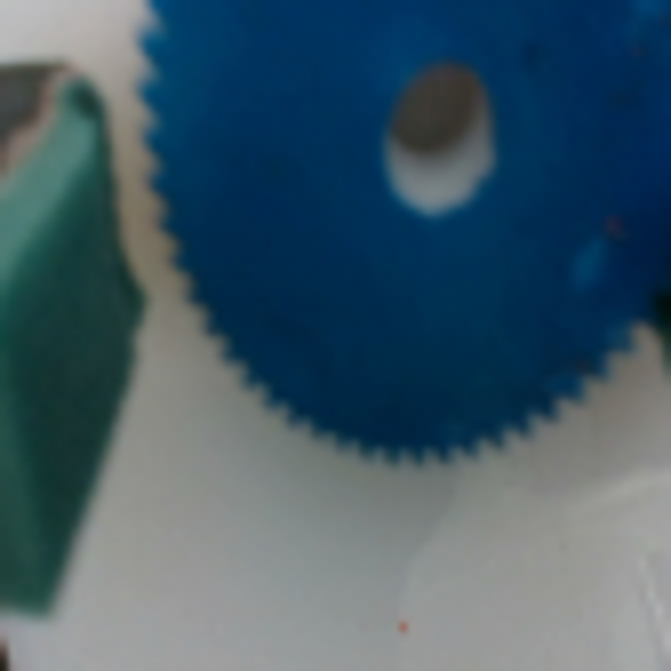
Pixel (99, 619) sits 37.7 cm from the camera.
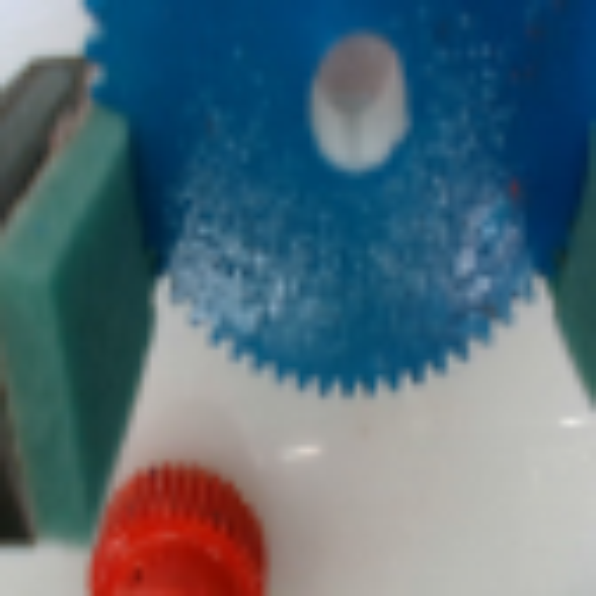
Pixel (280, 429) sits 31.4 cm from the camera.
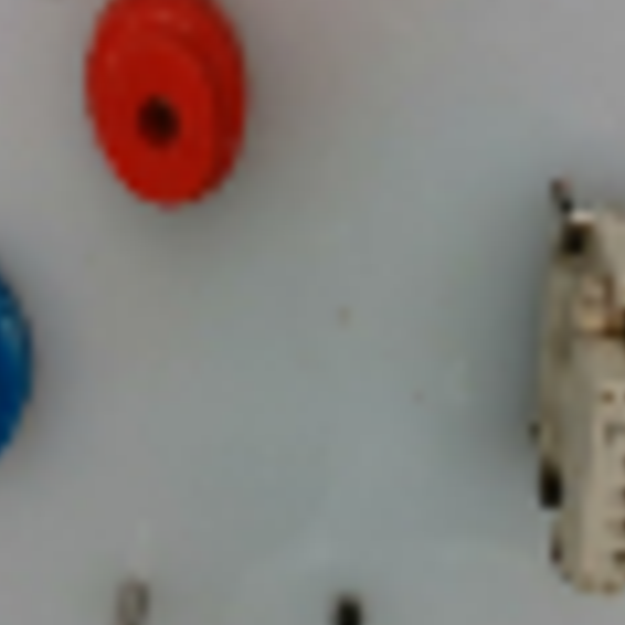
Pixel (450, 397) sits 31.2 cm from the camera.
